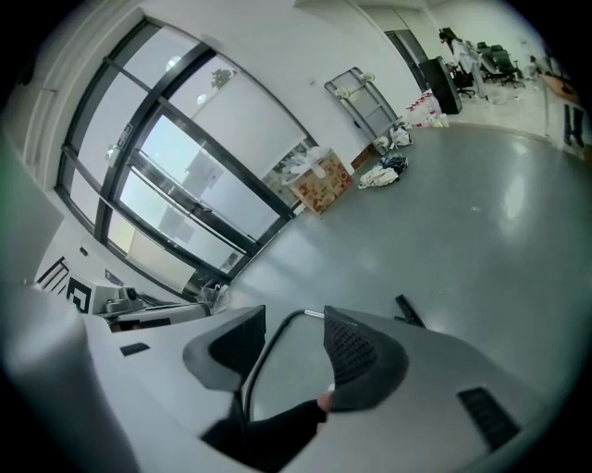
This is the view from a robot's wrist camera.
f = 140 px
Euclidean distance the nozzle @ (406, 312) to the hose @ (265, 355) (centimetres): 99
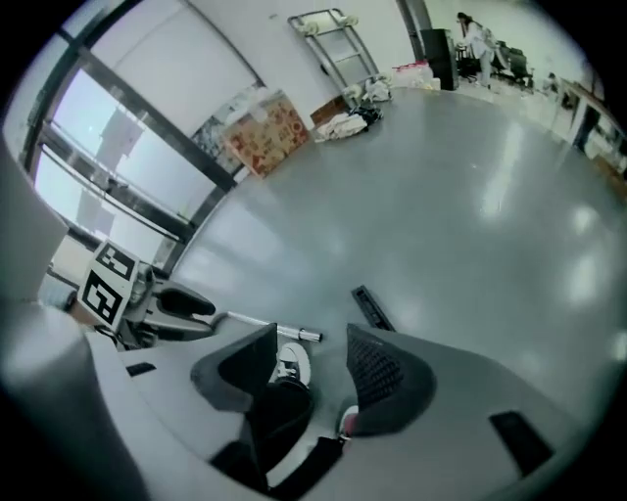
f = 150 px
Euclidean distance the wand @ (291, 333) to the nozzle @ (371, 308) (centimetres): 27
